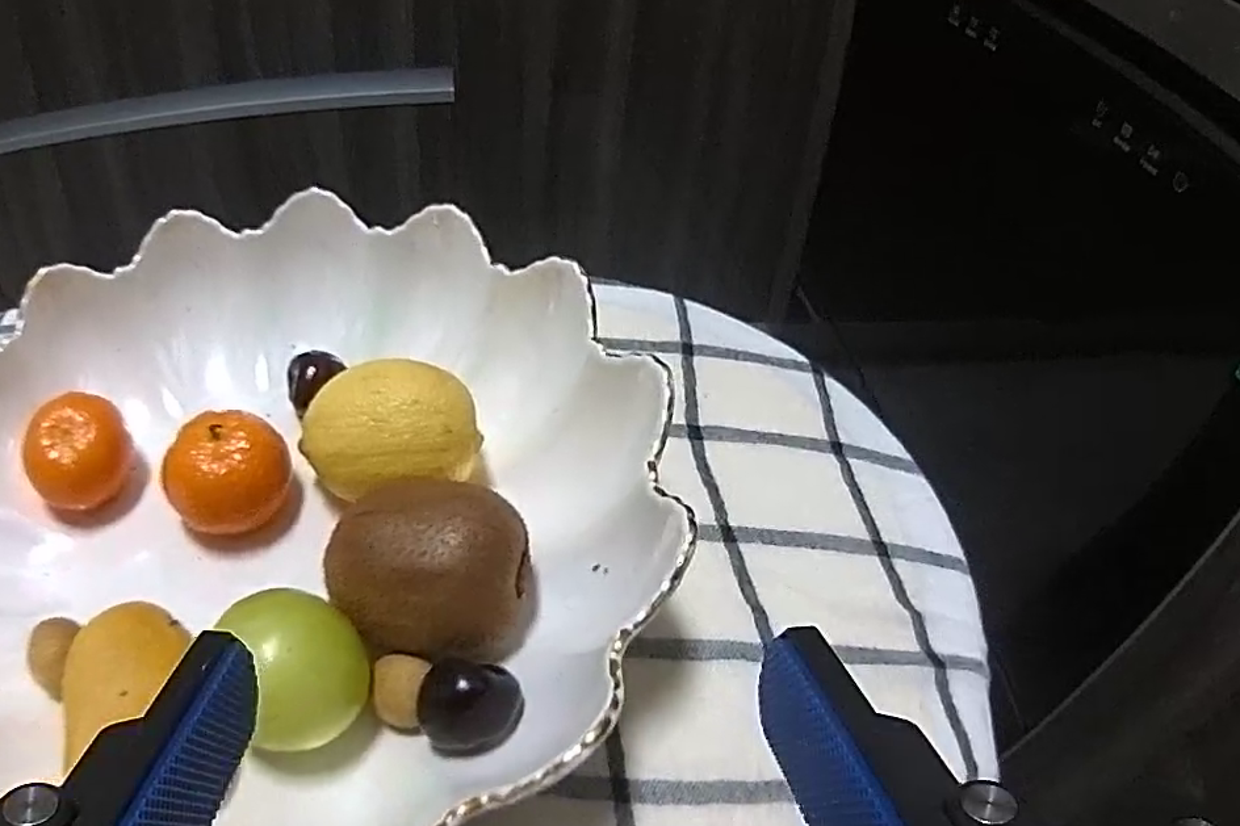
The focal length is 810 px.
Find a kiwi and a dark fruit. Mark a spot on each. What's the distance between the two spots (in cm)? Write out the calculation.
Kiwi: pixel (424, 562), depth ≈ 22.7 cm
Dark fruit: pixel (468, 705), depth ≈ 21.3 cm
Offset across the image ≈ 4.0 cm
Depth offset = 22.7 − 21.3 = 1.4 cm
Total distance = √(offset across the image² + depth offset²) = √(4.0² + 1.4²) = 4.2 cm
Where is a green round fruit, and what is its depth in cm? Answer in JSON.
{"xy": [308, 652], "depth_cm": 21.1}
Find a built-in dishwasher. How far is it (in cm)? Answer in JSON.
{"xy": [1110, 225], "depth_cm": 40.0}
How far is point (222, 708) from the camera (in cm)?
9.8
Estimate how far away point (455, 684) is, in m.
0.22
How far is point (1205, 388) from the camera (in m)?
0.33
